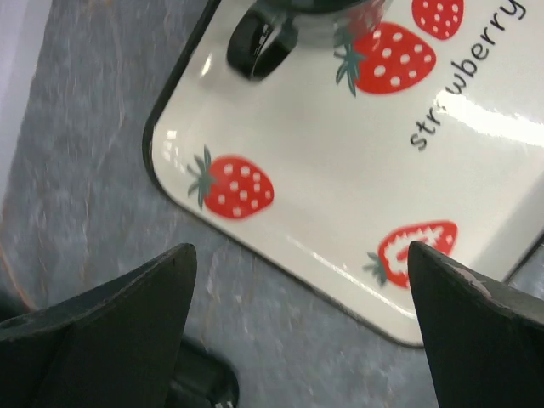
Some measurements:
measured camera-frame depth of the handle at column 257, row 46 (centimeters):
18
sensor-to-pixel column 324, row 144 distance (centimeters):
25
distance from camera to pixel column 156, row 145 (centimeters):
26
